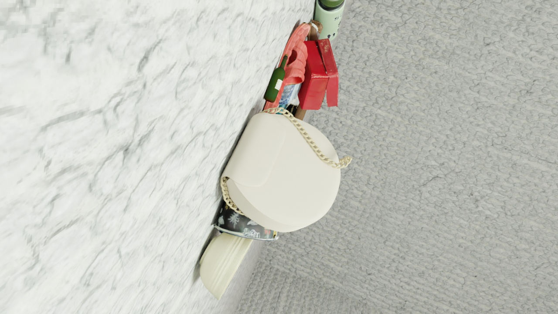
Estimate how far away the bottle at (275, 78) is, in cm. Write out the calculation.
Edge pixels: (286, 55), (268, 101)
Physical size ≈ 10.5 cm
Apparent size = √((286 - 268)² + (101 - 55)²) = 49 px
Focal length ≈ 400 px
Depth = focal length · physical size / apparent size = 400 · 10.5 / 49 = 85.7 cm
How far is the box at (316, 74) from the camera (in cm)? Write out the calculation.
Edge pixels: (319, 39), (317, 109)
Physical size ≈ 18.6 cm
Apparent size = √((319 - 317)² + (109 - 39)²) = 70 px
Depth = focal length · physical size / apparent size = 400 · 18.6 / 70 = 106.3 cm
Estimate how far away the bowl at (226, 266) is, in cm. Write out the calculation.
Edge pixels: (250, 239), (216, 299)
Physical size ≈ 14.5 cm
Apparent size = √((250 - 216)² + (299 - 239)²) = 69 px
Depth = focal length · physical size / apparent size = 400 · 14.5 / 69 = 84.1 cm
